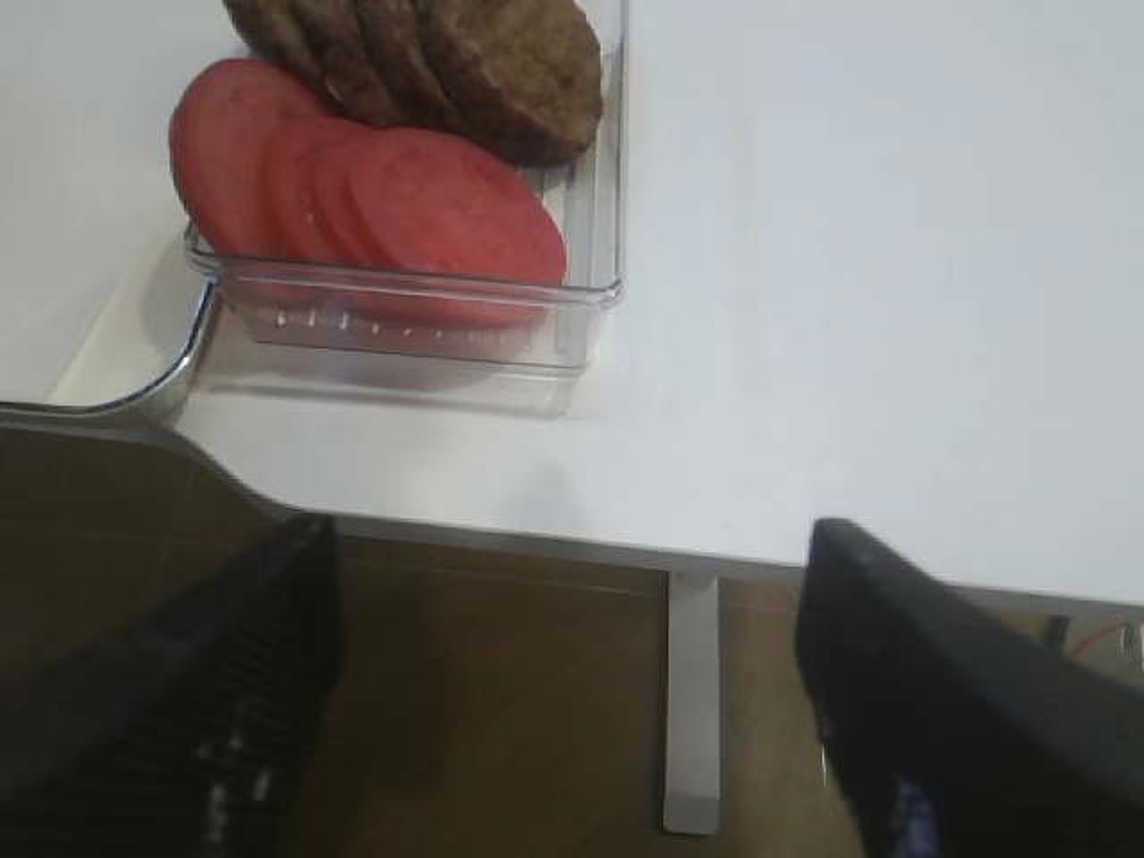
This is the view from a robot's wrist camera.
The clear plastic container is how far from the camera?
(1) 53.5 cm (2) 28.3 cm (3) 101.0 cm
2
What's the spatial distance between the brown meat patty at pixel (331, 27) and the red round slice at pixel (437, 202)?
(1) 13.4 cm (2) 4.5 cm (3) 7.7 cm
3
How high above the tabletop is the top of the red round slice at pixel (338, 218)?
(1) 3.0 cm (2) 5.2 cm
2
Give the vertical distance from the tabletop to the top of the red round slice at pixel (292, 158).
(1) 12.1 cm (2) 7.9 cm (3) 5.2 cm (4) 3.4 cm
3
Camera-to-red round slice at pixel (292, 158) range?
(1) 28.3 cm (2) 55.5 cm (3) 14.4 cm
1
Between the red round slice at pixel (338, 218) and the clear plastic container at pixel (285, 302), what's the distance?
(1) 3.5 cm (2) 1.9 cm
1
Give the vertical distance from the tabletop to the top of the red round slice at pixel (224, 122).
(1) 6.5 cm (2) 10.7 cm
1
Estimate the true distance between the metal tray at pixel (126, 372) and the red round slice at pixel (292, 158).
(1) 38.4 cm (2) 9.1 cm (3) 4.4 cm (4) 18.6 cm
2
